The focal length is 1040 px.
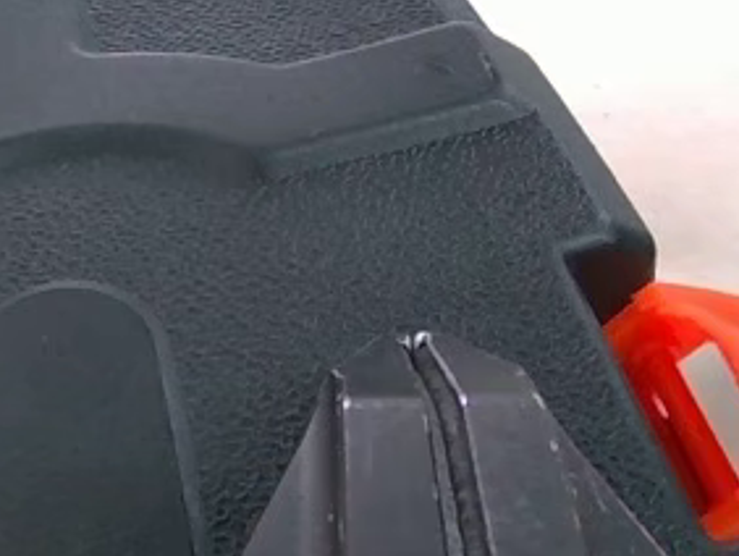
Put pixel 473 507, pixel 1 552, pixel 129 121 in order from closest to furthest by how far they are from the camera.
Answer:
pixel 473 507
pixel 1 552
pixel 129 121

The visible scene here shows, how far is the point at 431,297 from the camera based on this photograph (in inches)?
4.48

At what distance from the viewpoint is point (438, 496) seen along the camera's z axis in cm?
6.8

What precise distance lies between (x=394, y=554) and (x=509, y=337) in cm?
5.0

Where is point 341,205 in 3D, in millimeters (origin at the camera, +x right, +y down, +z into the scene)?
(-3, -8, 124)

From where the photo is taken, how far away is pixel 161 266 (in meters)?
0.119

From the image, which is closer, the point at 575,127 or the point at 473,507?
the point at 473,507

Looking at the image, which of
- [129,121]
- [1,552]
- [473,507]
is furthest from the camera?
[129,121]

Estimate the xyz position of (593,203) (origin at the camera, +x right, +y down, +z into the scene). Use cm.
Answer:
(2.6, -0.9, 12.3)

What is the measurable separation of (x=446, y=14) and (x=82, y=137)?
0.176ft

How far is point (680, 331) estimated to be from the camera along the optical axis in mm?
116

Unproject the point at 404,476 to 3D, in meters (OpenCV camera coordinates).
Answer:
(0.002, 0.013, 0.068)

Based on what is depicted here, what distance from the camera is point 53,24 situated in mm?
148

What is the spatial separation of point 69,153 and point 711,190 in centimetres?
11.9

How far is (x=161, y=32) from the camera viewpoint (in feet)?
0.483

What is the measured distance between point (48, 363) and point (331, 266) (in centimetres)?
3.3

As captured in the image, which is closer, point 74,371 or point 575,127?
point 74,371

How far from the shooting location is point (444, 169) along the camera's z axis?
12.7 cm

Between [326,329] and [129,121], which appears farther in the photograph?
[129,121]

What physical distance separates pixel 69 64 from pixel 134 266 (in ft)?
0.124

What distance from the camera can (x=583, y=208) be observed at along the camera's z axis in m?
0.123

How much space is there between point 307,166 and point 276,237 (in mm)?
12

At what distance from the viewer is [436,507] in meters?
0.066
